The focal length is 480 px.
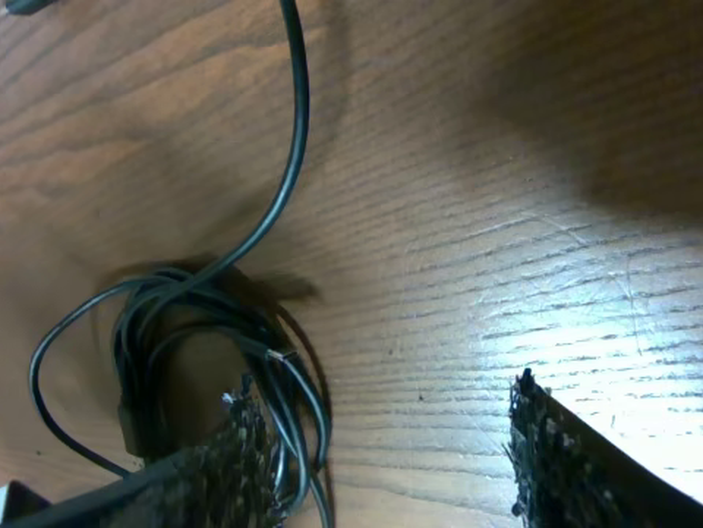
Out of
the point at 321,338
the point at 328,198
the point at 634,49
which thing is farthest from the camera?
the point at 321,338

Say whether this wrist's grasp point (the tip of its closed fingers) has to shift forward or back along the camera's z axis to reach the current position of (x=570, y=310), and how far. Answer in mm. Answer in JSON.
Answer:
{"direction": "forward", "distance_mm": 41}

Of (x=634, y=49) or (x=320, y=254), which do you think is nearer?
(x=634, y=49)

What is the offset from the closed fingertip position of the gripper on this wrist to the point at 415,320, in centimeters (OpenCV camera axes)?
(1.8, -1.5, 7.0)

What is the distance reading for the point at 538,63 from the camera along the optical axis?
12.2 cm

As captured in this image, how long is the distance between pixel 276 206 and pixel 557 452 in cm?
12.9

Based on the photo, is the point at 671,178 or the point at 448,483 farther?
the point at 448,483

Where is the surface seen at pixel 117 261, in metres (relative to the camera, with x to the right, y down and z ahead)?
(-0.119, -0.001, 0.249)

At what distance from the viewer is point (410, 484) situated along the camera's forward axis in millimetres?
187

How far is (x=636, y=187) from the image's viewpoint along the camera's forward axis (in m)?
0.12

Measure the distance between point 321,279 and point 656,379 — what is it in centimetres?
11.4

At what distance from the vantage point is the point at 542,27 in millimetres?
119

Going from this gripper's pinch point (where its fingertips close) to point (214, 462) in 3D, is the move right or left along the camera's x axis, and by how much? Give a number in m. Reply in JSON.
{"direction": "left", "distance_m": 0.026}

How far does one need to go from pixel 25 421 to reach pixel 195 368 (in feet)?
0.75

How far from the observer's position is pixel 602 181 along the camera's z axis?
0.400 ft

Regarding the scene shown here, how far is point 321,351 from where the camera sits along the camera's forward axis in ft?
0.63

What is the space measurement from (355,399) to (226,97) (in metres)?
0.13

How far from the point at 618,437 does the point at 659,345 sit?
0.03 m

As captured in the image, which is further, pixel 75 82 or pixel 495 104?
pixel 75 82

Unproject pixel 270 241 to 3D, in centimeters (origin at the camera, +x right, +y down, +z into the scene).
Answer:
(-3.2, -0.9, 19.0)

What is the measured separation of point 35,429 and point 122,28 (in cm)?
31.4

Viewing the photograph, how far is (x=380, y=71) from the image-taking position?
146mm

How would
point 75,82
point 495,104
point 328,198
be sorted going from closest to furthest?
point 495,104 < point 328,198 < point 75,82

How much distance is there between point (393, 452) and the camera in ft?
0.61

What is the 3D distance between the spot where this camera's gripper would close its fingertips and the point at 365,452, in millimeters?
110

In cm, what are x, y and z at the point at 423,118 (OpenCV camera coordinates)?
(2.2, -4.4, 14.3)

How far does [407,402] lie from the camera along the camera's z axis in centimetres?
17.7
